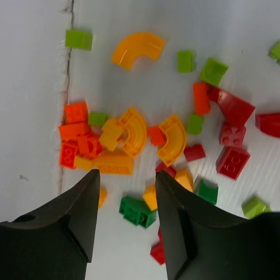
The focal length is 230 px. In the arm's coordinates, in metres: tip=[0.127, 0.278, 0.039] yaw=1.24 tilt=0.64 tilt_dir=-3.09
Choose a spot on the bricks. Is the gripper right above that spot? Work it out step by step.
Bricks: pixel (133, 137)
Spot straight below the gripper: (144, 150)
Error right in the picture ~ -0.010 m
Error up in the picture ~ 0.013 m
Picture right, in the arm's axes = (cos(yaw), sin(yaw)) = (cos(1.24), sin(1.24)) = (0.325, 0.946)
Picture up, in the arm's axes = (-sin(yaw), cos(yaw)) = (-0.946, 0.325)
Move = error right * picture right + error up * picture up = -0.010 * (0.325, 0.946) + 0.013 * (-0.946, 0.325) = (-0.016, -0.005) m
Goal = tip + move = (0.127, 0.278) + (-0.016, -0.005) = (0.111, 0.273) m
Distance to move = sqrt((-0.016)**2 + (-0.005)**2) = 0.017 m
Lined up (within 0.02 m)? 0.017 < 0.02, so yes
